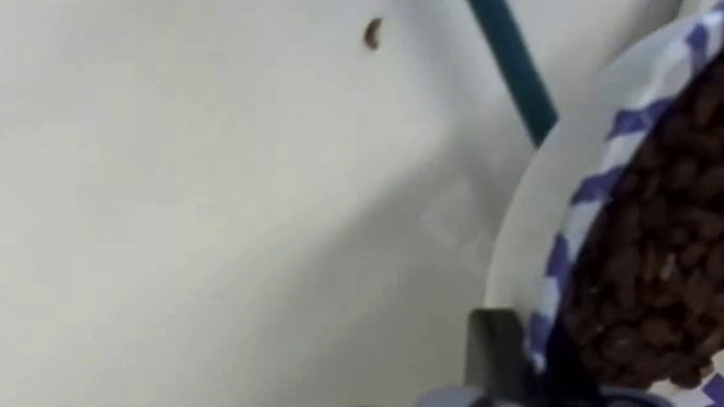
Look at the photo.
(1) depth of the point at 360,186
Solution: 0.256 m.
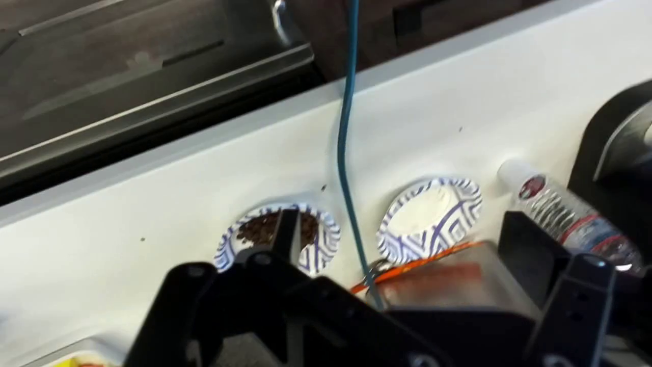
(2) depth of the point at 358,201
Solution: 0.471 m.
